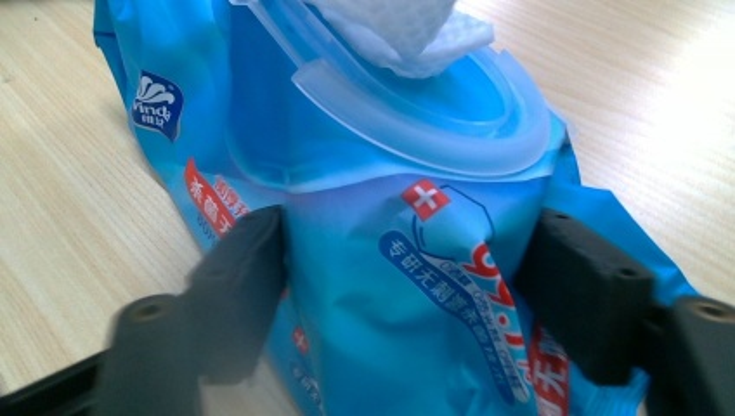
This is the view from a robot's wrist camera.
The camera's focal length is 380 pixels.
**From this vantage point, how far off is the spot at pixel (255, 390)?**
~120 millimeters

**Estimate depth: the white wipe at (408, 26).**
~72 millimeters

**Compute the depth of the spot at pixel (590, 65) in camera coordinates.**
~239 millimeters

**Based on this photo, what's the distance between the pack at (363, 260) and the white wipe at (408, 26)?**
~46 millimeters

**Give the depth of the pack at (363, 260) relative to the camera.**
~70 millimeters

